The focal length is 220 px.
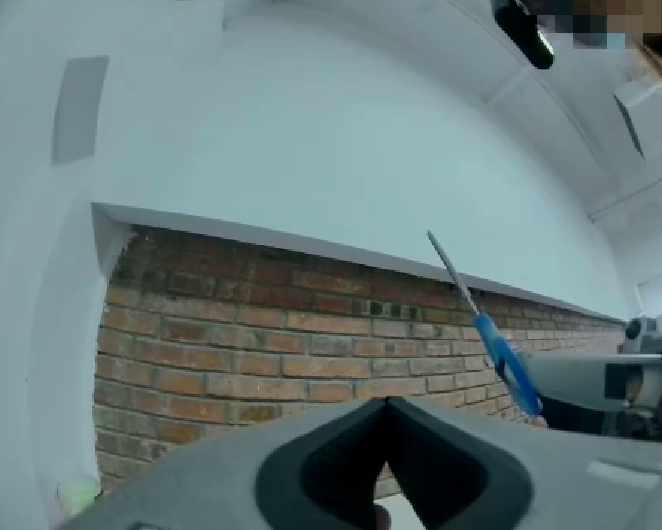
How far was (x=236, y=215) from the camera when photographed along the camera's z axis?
1.606 feet

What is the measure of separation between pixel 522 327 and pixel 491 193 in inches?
27.03

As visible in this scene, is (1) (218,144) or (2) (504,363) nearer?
(2) (504,363)

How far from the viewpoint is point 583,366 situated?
0.210 feet

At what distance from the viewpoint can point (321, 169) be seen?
601 mm

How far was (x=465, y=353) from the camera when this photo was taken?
67.8 cm

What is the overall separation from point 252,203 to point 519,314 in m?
1.201

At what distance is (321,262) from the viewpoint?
66.6 cm

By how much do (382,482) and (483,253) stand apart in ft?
2.680

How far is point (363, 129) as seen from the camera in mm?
723

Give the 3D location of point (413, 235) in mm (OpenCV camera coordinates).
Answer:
(231, -89, 611)

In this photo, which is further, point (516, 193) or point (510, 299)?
point (516, 193)

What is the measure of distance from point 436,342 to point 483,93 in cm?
216.6

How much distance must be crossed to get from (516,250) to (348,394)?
908mm

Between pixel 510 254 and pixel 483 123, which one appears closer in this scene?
pixel 510 254

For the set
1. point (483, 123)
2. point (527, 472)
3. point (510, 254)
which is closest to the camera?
point (527, 472)

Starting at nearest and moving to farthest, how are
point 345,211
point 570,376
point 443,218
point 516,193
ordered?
point 570,376 → point 345,211 → point 443,218 → point 516,193

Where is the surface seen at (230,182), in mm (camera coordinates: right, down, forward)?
(-235, -188, 513)

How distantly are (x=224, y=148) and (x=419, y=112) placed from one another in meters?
0.873

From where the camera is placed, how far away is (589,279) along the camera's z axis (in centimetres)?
107.3

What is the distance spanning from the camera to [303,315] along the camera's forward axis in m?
0.595

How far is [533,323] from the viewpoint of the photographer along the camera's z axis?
2.806 ft

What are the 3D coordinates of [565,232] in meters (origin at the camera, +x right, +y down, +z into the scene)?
(1.750, -0.313, 1.143)
